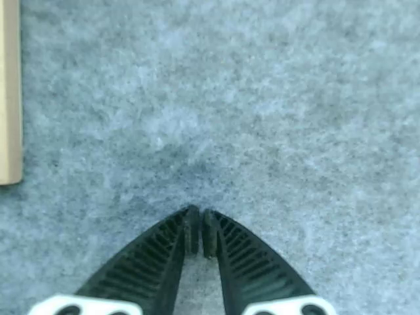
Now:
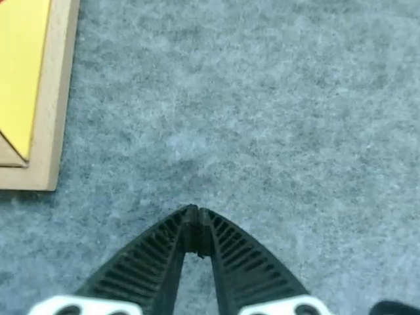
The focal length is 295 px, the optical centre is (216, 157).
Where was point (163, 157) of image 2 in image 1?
[144, 140]
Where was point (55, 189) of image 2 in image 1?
[21, 179]
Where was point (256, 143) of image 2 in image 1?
[262, 119]
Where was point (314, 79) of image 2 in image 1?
[341, 28]
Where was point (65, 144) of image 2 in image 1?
[26, 123]
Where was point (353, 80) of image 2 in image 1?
[393, 30]
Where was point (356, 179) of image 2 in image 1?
[383, 162]
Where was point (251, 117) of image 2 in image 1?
[255, 86]
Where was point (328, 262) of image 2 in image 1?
[340, 255]
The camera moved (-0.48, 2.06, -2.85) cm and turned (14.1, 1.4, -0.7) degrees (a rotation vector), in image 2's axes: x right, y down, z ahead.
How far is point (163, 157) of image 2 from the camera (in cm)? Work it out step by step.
Match in image 1: (144, 140)
Lens distortion: small
Without the rotation = (144, 140) rotated by (-14.1, -1.4, 0.7) degrees = (135, 212)
Parallax in y = 212 − 157 = 55 px
Pixels from centre = 212 − 157 = 55 px
Depth = (focal length × move down − pixels from centre × move ahead) ÷ parallax = (295 × 2.06 − 55 × (-2.85)) ÷ 55 = (607.7 − (-156.75)) ÷ 55 = 764.45 ÷ 55 = 13.9 cm
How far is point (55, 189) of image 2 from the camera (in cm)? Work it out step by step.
Match in image 1: (21, 179)
Lens distortion: small
Without the rotation = (21, 179) rotated by (-14.1, -1.4, 0.7) degrees = (0, 253)
Parallax in y = 253 − 189 = 64 px
Pixels from centre = 253 − 157 = 96 px
Depth = (focal length × move down − pixels from centre × move ahead) ÷ parallax = (295 × 2.06 − 96 × (-2.85)) ÷ 64 = (607.7 − (-273.6)) ÷ 64 = 881.3 ÷ 64 = 13.8 cm
